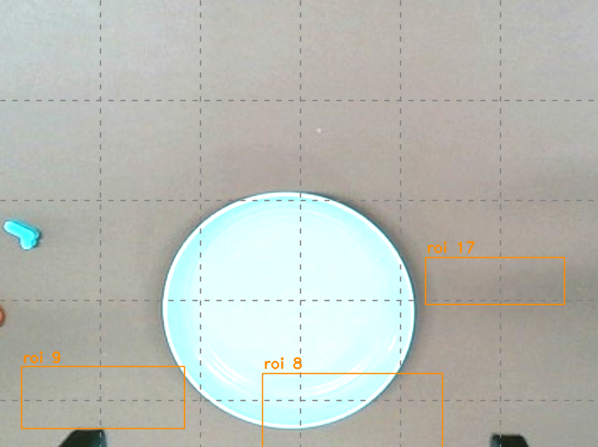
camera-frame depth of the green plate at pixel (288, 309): 542 mm
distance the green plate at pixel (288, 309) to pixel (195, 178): 130 mm
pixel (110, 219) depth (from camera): 541 mm
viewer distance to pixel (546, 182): 502 mm
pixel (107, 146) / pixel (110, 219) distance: 59 mm
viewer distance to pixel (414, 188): 513 mm
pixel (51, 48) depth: 512 mm
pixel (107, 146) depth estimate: 527 mm
